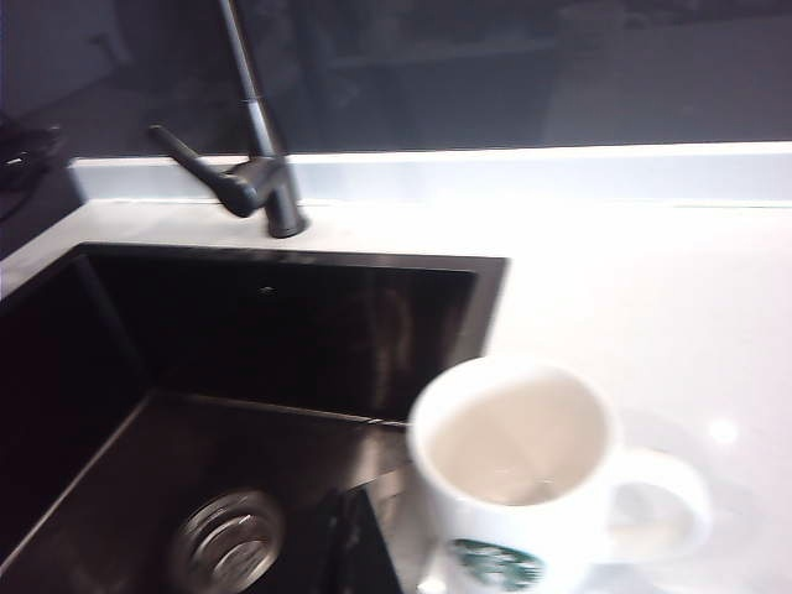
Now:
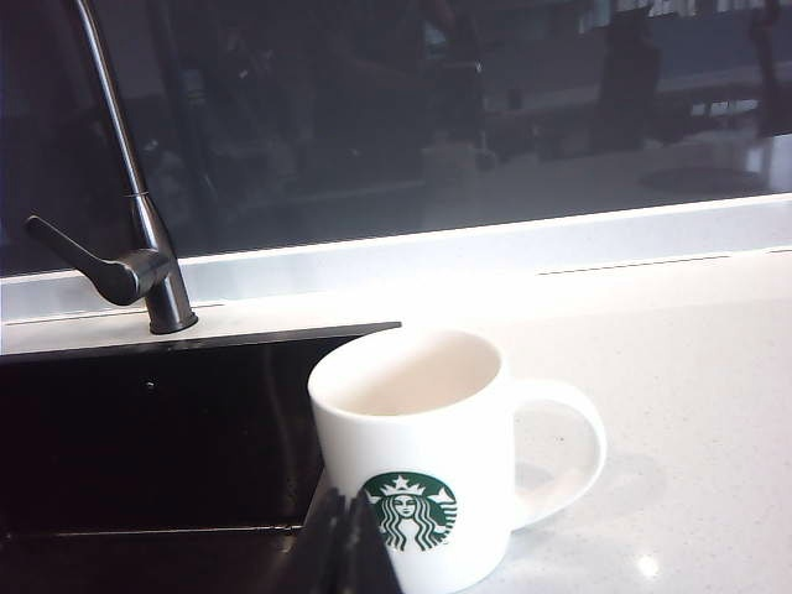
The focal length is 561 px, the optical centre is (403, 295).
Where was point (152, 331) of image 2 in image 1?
[266, 233]
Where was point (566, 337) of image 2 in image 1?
[688, 309]
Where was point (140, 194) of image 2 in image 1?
[257, 99]
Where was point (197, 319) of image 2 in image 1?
[307, 224]
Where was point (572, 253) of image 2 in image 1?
[716, 187]
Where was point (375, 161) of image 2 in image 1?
[501, 62]
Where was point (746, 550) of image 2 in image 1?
out of view
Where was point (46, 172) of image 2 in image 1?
[161, 56]
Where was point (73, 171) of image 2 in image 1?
[187, 56]
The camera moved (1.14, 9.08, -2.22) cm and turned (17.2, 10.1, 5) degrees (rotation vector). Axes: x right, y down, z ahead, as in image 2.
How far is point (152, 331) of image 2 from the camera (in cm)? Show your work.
In image 1: (266, 233)
Lens distortion: small
With the camera's turn undone = (266, 233) rotated by (-17.2, -10.1, -5) degrees = (154, 423)
Shift in y = 423 - 331 = 92 px
Pixels from centre = 423 - 295 = 128 px
Depth = (focal length * move down - pixels from centre * move ahead) / shift = (561 * 9.08 - 128 * (-2.22)) / 92 = (5093.88 - (-284.16)) / 92 = 5378.04 / 92 = 58.5 cm
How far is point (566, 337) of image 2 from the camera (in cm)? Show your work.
In image 1: (688, 309)
Lens distortion: small
With the camera's turn undone = (688, 309) rotated by (-17.2, -10.1, -5) degrees = (590, 456)
Shift in y = 456 - 337 = 119 px
Pixels from centre = 456 - 295 = 161 px
Depth = (focal length * move down - pixels from centre * move ahead) / shift = (561 * 9.08 - 161 * (-2.22)) / 119 = (5093.88 - (-357.42)) / 119 = 5451.3 / 119 = 45.8 cm
